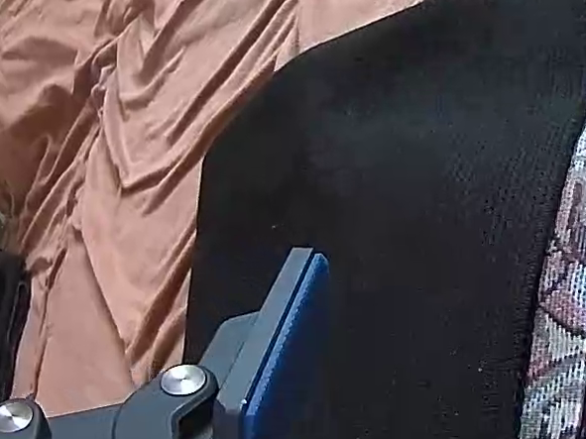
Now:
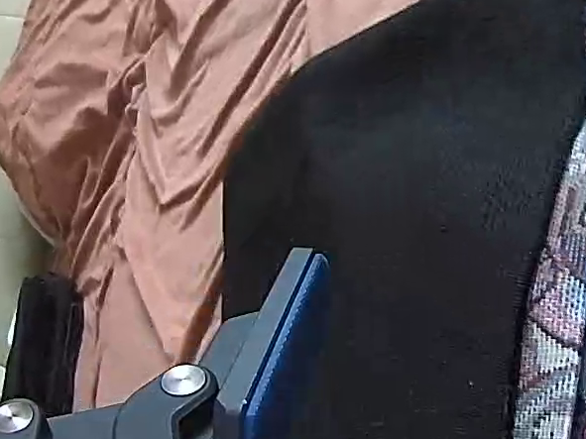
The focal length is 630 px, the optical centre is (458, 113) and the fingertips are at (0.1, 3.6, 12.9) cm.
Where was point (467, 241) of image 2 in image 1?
[470, 234]
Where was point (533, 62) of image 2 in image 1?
[538, 67]
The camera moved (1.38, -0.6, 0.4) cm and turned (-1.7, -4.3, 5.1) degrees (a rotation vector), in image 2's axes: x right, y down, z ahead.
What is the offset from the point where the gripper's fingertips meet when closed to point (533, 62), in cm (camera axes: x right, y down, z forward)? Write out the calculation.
Same point in image 1: (538, 67)
Lens distortion: small
With the camera's turn undone = (538, 67) rotated by (1.7, 4.3, -5.1) degrees = (581, 38)
Parallax in x = 581 - 533 = 48 px
Pixels from centre = 581 - 458 = 123 px
Depth = (focal length · move right - pixels from centre · move ahead) / parallax = (630 · 1.38 - 123 · 0.4) / 48 = (869.4 - 49.2) / 48 = 820.2 / 48 = 17.1 cm
Right of the camera = (x - centre x) · depth / focal length = (533 - 458) · 17.1 / 630 = 2.0 cm
Down from the camera = (y - centre y) · depth / focal length = (62 - 113) · 17.1 / 630 = -1.4 cm
From the fingertips = (right, down, depth) - fingertips = (2.0, -1.4, 17.1) - (0.1, 3.6, 12.9) = (1.9, -5.0, 4.2) cm
Is that point where the fingertips would close? no
